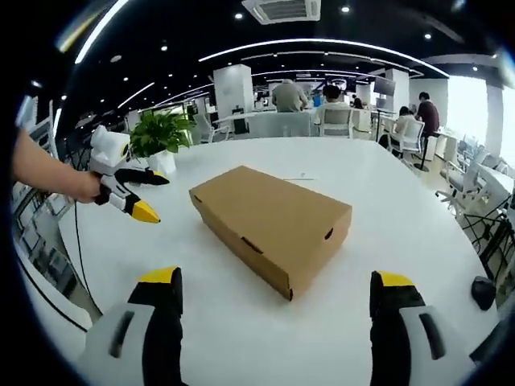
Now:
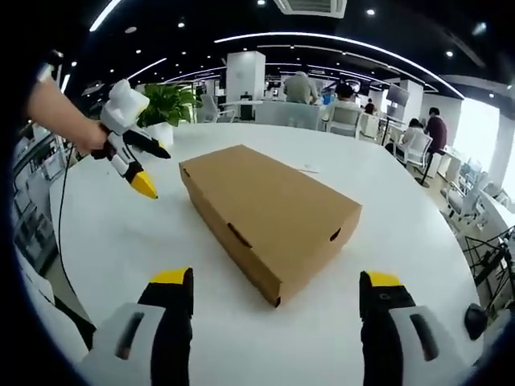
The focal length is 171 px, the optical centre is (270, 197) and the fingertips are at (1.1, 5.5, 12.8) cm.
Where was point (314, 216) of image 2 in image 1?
[310, 222]
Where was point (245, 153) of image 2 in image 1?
[246, 174]
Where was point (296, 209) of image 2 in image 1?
[295, 219]
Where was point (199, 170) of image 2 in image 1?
[209, 197]
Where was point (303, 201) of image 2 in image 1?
[300, 211]
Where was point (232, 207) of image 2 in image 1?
[243, 224]
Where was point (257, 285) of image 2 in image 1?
[270, 283]
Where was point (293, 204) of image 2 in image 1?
[292, 215]
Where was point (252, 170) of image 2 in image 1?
[254, 190]
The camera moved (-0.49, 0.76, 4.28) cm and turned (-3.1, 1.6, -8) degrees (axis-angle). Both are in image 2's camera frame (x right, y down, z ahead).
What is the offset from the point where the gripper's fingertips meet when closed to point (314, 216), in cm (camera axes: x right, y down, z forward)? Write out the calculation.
Match in image 1: (310, 222)
Lens distortion: small
Without the rotation = (310, 222) rotated by (3.1, -1.6, 8) degrees = (302, 217)
Shift in x = 302 - 314 = -12 px
Pixels from centre = 302 - 270 = 32 px
Depth = (focal length * move right - pixels from centre * move ahead) / shift = (171 * (-0.49) - 32 * 4.28) / (-12) = (-83.79 - 136.96) / (-12) = -220.75 / (-12) = 18.4 cm
Right of the camera ≈ 4.9 cm
Down from the camera ≈ 2.2 cm
Offset = (right, down, depth) - fingertips = (4.9, 2.2, 18.4) - (1.1, 5.5, 12.8) = (3.8, -3.3, 5.6) cm
Between the fingers? no
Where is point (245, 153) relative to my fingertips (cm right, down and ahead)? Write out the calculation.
Match in image 1: (246, 174)
Lens distortion: small
Without the rotation = (246, 174) rotated by (3.1, -1.6, 8) degrees = (245, 161)
Shift in y = 161 - 153 = 8 px, too small to triangulate
Estimated depth ≈ 33.7 cm
Right of the camera ≈ -5.1 cm
Down from the camera ≈ -8.9 cm
Offset = (right, down, depth) - fingertips = (-5.1, -8.9, 33.7) - (1.1, 5.5, 12.8) = (-6.2, -14.4, 20.9) cm
Between the fingers? no
